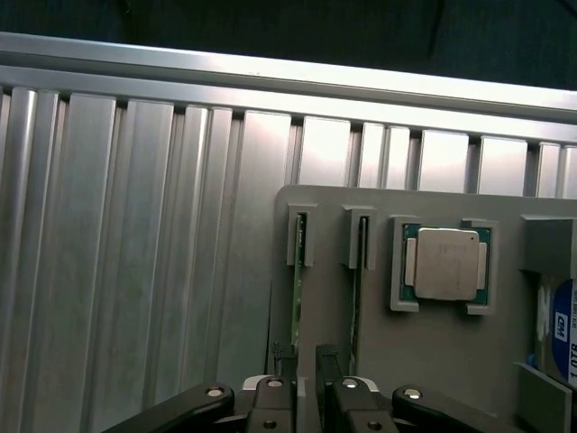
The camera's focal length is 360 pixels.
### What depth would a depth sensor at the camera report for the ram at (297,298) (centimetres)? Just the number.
21.0

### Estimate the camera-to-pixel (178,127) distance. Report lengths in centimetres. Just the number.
23.8

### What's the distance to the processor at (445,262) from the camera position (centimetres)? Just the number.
21.3

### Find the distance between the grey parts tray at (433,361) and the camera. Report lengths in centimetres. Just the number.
22.6

